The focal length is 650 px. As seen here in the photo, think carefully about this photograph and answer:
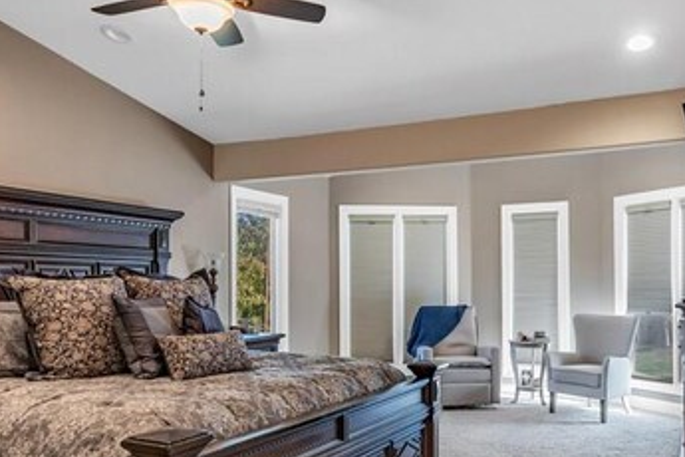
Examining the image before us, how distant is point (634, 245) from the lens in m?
6.50

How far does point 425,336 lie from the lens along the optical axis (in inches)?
267

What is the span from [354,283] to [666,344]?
11.1 ft

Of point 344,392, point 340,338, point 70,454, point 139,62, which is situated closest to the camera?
point 70,454

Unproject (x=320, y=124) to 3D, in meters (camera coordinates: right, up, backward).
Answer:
(-0.16, 0.83, -5.35)

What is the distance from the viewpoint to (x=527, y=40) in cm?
383

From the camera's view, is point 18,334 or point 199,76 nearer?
point 18,334

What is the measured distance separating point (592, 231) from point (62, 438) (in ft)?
19.4

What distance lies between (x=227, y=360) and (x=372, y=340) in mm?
4337

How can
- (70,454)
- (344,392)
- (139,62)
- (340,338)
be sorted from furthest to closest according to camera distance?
(340,338), (139,62), (344,392), (70,454)

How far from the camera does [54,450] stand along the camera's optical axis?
2.22 meters

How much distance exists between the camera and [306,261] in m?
7.15

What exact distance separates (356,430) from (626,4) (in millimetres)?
2565

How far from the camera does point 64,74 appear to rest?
4710 millimetres

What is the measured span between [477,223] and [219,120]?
10.7 ft

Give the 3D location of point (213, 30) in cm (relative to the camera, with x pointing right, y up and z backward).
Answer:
(-57, 88, -309)

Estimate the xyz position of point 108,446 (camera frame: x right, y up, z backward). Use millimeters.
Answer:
(-748, -707, -2136)

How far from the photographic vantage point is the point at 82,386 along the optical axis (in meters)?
2.84

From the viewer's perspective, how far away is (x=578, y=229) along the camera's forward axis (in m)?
6.90

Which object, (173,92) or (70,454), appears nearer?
(70,454)

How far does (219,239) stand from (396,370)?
9.44 ft

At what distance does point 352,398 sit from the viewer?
3048mm

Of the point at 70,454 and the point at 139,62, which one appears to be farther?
the point at 139,62
